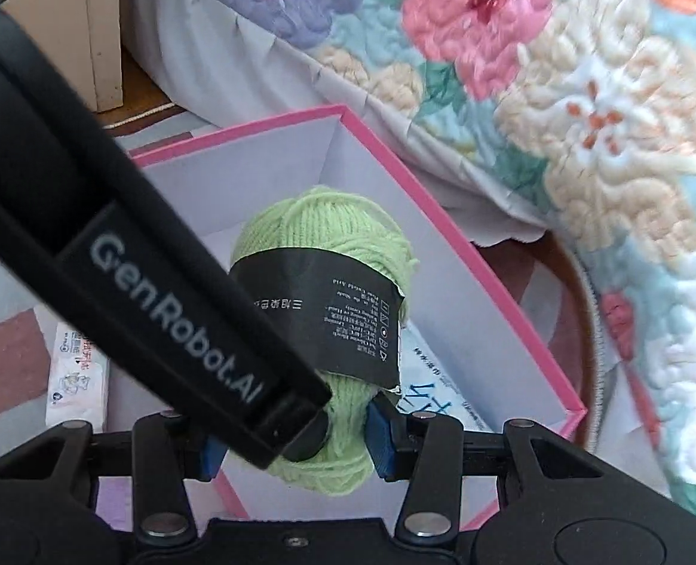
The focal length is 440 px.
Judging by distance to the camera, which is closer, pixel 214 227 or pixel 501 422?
pixel 501 422

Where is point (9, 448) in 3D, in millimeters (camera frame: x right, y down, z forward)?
(-230, 115, 225)

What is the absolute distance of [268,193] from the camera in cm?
36.8

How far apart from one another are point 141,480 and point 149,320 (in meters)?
0.033

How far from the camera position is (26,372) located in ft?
0.840

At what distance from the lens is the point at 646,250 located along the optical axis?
19.5 cm

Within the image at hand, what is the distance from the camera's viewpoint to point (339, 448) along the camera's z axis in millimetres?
128

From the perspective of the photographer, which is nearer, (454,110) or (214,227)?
(454,110)

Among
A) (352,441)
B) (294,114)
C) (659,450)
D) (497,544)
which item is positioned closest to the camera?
(497,544)

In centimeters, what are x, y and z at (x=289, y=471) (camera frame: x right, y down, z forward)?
(-1.7, 5.9, 12.9)

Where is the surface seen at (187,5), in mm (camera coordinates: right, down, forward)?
(-150, -278, 358)

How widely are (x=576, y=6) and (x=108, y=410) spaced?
383 mm

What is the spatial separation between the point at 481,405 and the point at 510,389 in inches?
1.53

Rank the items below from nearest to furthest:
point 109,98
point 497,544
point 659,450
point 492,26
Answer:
point 497,544, point 659,450, point 492,26, point 109,98

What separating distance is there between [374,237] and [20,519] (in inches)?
5.15

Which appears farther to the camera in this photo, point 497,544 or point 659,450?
point 659,450

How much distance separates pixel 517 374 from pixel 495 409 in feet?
0.141

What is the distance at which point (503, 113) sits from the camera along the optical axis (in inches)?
10.61

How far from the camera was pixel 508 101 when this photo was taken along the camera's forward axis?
0.850 ft

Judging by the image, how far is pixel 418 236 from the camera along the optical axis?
31.6cm

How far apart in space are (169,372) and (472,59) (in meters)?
0.311

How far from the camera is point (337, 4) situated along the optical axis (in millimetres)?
325

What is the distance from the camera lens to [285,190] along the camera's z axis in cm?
38.1
